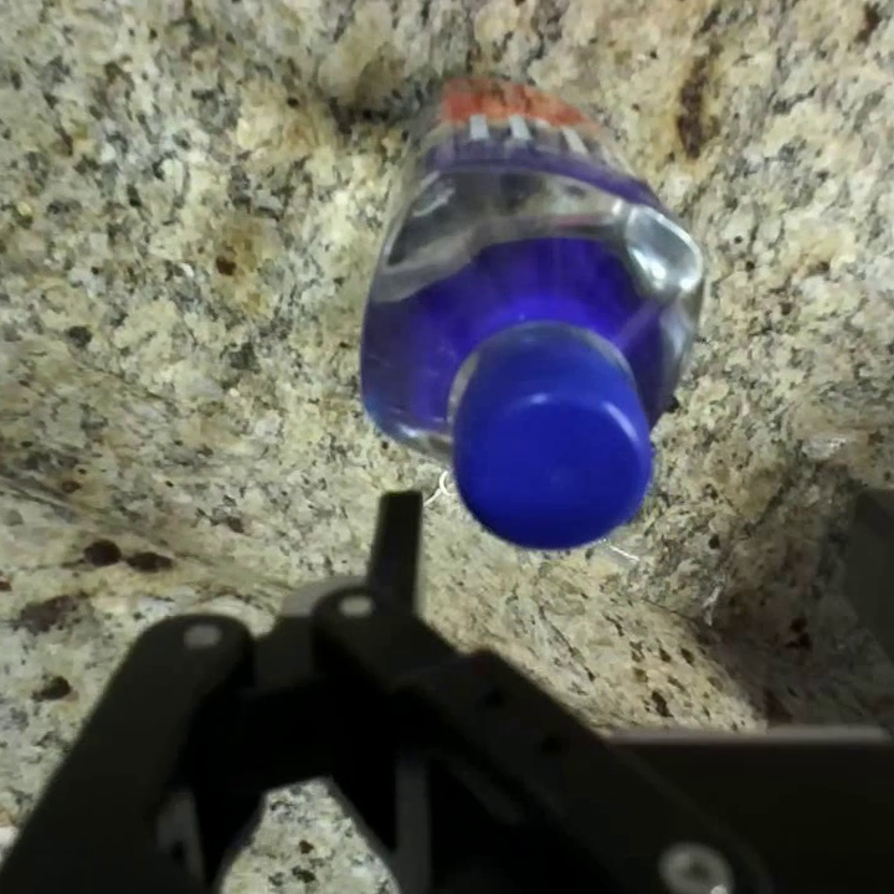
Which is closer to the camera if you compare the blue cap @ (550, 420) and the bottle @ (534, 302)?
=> The blue cap is nearer the lens.
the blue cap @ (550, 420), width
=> 2.8 cm
